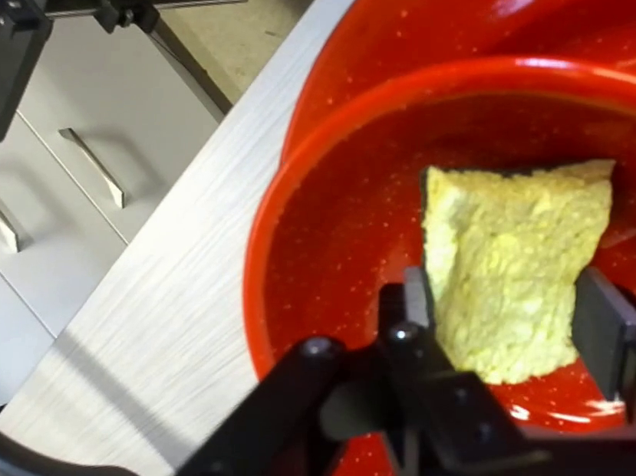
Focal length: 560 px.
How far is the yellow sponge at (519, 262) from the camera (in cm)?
16.9
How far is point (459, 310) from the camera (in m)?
0.161
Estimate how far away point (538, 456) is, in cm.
8.4
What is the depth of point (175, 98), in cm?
125.8
